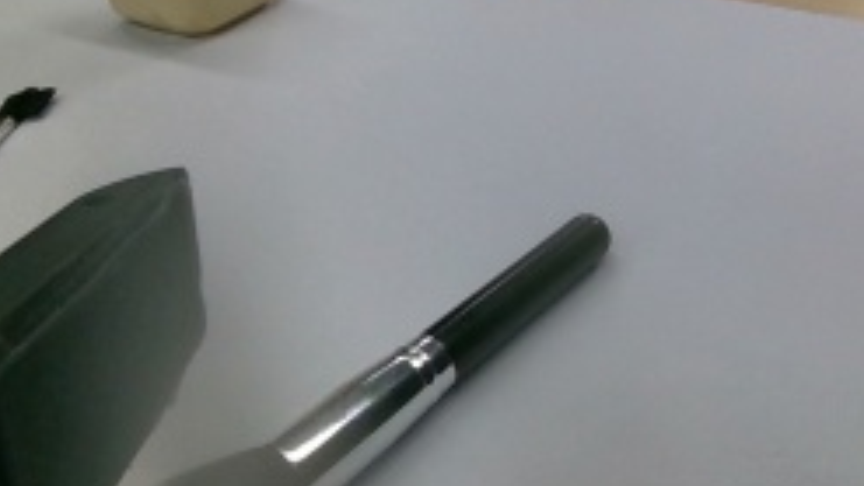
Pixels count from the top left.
(1) How wide does the shiny silver ferrule at (379, 403) measure?
Solution: 0.019 m
(2) Quick question, how long is the shiny silver ferrule at (379, 403)?
Solution: 0.049 m
